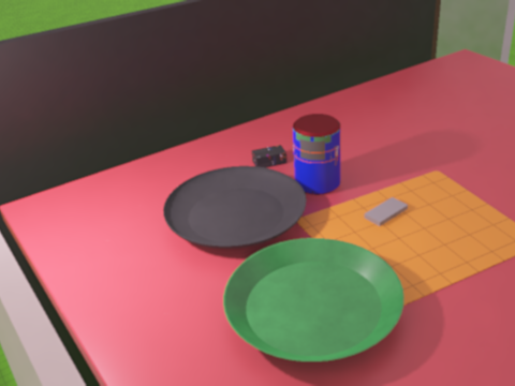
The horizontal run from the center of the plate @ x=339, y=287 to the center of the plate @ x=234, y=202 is 23 centimetres.
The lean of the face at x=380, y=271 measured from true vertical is 50 deg.
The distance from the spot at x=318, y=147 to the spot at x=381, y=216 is 14 centimetres.
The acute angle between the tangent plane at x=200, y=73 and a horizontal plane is 90 deg.
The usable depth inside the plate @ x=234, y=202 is 2 centimetres.
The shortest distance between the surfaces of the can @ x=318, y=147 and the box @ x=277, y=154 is 5 centimetres.
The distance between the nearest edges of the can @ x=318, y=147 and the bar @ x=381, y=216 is 8 centimetres.
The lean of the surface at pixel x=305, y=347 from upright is 90 deg.
